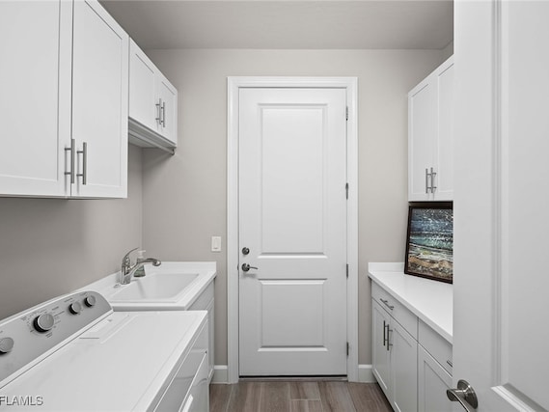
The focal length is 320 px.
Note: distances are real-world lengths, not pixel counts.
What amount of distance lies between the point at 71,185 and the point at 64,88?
332 millimetres

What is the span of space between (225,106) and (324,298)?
1.66 m

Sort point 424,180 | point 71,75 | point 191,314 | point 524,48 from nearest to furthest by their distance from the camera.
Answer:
point 524,48 → point 71,75 → point 191,314 → point 424,180

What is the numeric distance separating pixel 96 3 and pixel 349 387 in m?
2.69

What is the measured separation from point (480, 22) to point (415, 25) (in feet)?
5.75

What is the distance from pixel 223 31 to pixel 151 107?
2.53 ft

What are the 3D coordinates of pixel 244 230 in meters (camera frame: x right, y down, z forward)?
(-0.23, 0.18, 2.48)

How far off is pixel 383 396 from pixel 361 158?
1.71 meters

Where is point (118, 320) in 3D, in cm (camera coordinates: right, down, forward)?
(-66, 49, 139)

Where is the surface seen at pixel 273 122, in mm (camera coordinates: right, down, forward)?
(-5, -645, 2474)

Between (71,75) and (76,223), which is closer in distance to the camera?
(71,75)

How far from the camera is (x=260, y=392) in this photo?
7.52 feet

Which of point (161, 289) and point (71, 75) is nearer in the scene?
point (71, 75)

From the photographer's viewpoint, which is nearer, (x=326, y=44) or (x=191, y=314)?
(x=191, y=314)

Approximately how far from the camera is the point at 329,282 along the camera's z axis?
8.10 ft

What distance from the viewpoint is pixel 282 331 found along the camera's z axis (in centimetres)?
246

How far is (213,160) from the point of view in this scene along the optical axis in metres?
2.49

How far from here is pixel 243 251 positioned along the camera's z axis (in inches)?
97.2

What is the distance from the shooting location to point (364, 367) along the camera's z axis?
2.42 meters

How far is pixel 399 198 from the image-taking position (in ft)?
8.09

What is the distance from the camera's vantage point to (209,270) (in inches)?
96.5

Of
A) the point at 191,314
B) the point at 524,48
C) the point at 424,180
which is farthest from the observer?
the point at 424,180

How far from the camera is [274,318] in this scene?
8.10ft
